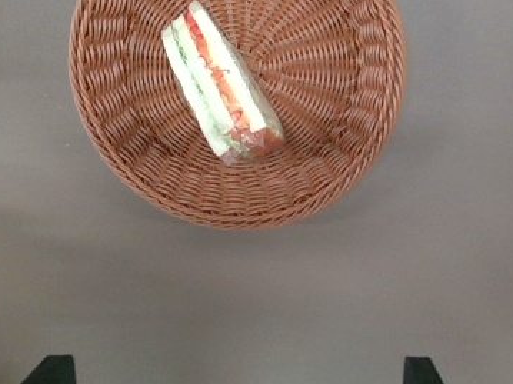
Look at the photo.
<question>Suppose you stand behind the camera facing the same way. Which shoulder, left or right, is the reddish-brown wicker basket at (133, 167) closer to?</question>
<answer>left</answer>
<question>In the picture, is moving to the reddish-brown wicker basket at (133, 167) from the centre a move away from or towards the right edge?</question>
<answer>away from</answer>
